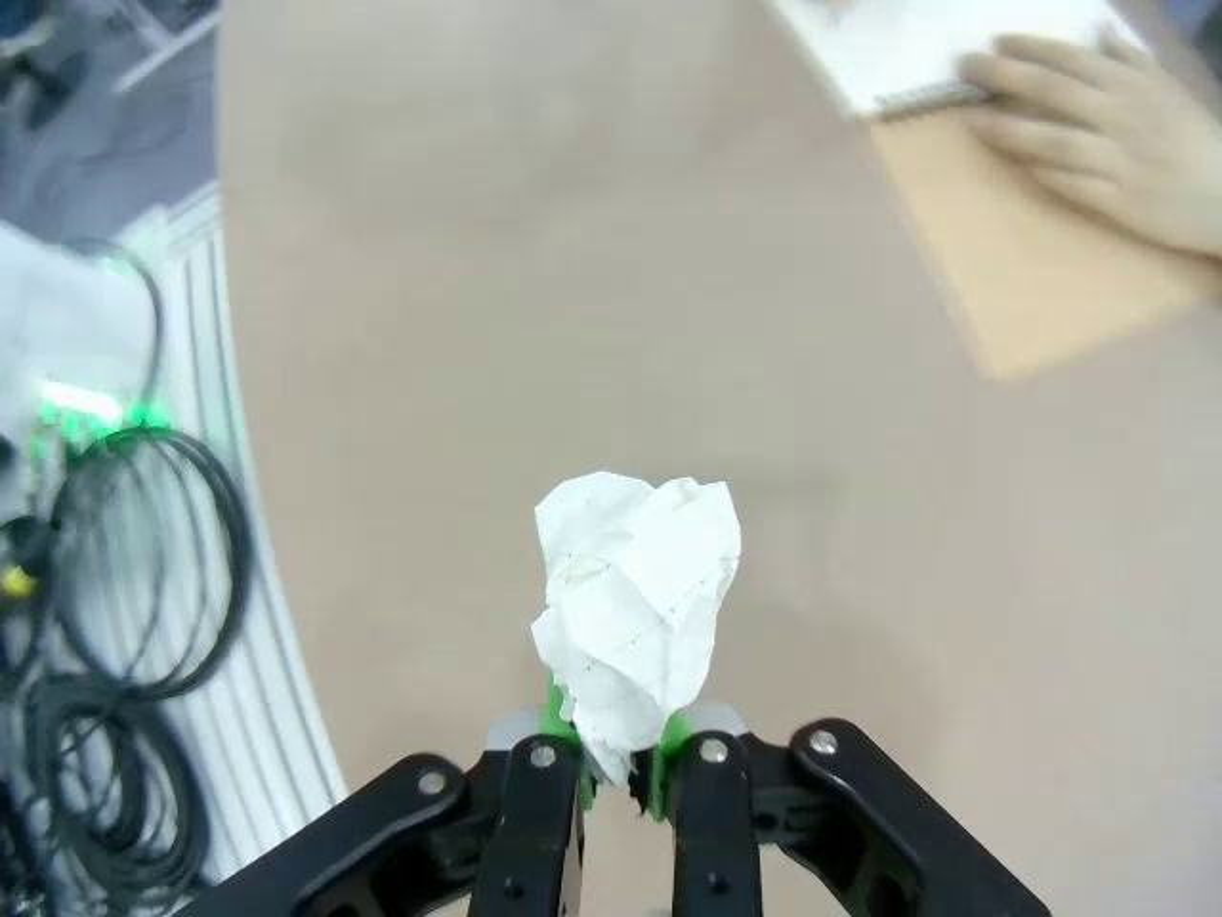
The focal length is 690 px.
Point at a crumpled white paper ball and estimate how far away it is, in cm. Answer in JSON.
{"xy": [634, 602], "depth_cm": 10.8}
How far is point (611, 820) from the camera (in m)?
0.26
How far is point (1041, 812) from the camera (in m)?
0.23
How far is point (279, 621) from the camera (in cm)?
45.4
